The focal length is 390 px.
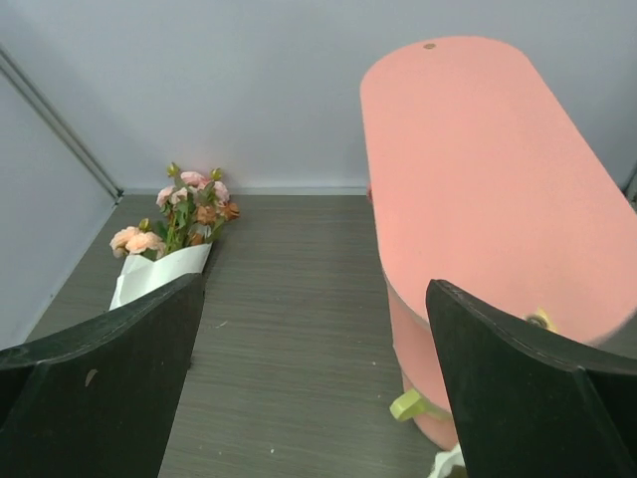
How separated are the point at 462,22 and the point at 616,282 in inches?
18.52

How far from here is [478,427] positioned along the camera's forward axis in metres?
0.100

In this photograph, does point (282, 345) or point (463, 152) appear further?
point (282, 345)

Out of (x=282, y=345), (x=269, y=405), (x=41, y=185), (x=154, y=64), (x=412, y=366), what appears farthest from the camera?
(x=41, y=185)

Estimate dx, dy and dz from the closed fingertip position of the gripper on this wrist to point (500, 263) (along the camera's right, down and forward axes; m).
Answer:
(0.126, -0.001, 0.116)

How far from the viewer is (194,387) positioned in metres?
0.643

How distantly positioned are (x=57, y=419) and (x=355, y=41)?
65.8cm

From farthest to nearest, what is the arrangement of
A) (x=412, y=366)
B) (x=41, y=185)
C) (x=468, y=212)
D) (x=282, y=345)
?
(x=41, y=185)
(x=282, y=345)
(x=412, y=366)
(x=468, y=212)

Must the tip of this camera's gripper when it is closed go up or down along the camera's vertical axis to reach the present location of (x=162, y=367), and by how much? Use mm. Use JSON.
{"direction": "down", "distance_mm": 19}

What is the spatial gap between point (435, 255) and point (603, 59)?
510 mm

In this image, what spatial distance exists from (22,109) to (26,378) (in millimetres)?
1014

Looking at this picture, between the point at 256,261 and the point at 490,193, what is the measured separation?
1.805 feet

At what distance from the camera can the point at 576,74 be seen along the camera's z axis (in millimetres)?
583

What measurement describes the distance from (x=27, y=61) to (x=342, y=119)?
0.657 m

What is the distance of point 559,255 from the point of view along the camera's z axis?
25.9 cm

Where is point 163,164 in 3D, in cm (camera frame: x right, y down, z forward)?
(-38.1, -18.0, 94.7)

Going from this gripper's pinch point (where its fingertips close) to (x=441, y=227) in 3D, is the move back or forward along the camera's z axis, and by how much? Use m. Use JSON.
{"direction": "forward", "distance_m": 0.145}

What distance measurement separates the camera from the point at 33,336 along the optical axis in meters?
0.790

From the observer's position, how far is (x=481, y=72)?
0.405 metres

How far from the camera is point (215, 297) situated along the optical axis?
0.749 metres

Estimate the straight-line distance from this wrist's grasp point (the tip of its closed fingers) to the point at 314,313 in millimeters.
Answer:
544

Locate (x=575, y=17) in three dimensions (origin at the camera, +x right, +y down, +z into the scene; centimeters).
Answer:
(35.0, -30.3, 52.8)

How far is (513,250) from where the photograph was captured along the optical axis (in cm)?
26.9

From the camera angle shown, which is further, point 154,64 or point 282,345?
point 154,64

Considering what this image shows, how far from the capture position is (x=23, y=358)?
0.068m

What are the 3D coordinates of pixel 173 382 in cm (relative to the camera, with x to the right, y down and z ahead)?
(-4.5, 4.5, 12.0)

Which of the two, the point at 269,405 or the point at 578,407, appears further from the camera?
the point at 269,405
